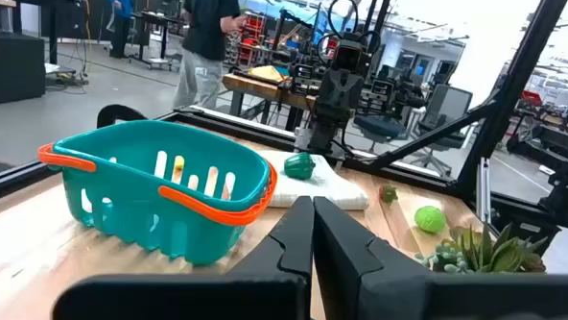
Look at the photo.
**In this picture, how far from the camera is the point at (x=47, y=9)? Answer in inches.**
141.1 in

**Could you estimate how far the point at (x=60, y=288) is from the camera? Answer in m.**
0.275 m

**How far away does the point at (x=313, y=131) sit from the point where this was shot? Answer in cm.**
81.0 cm

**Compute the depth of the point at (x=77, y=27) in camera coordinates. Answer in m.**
4.109 m

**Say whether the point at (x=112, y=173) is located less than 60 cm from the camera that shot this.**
yep

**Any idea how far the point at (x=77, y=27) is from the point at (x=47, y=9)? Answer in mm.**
526 mm

